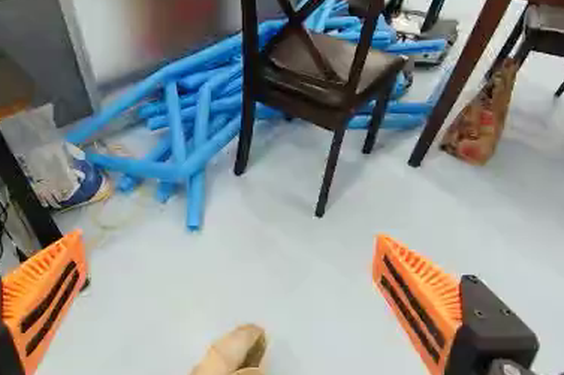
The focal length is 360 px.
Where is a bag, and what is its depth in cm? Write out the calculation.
Location: (474, 132)
Endpoints: (462, 158), (512, 58)
Size in pixels = √((512 − 462)² + (158 − 58)²) = 112 px
Real size ≈ 46.3 cm
Depth = focal length × real size ÷ size in pixels = 360 × 46.3 ÷ 112 = 148.8 cm
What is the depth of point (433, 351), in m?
0.128
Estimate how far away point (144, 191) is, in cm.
135.8
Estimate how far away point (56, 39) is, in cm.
121.1
